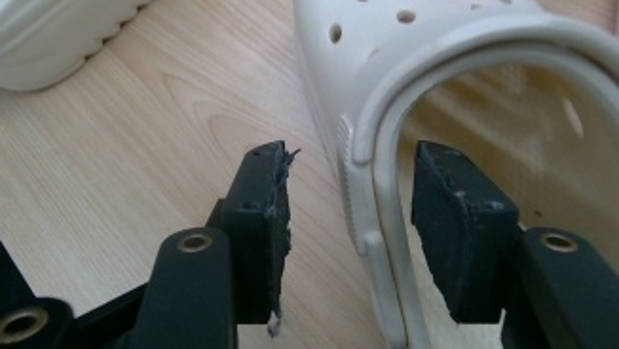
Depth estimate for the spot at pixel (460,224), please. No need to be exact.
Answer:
It's 8 centimetres away.
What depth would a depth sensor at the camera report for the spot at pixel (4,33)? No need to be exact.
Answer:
22 centimetres.
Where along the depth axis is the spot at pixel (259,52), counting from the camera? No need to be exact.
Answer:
Roughly 24 centimetres.
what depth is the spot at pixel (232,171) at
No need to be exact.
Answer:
Somewhere near 21 centimetres.
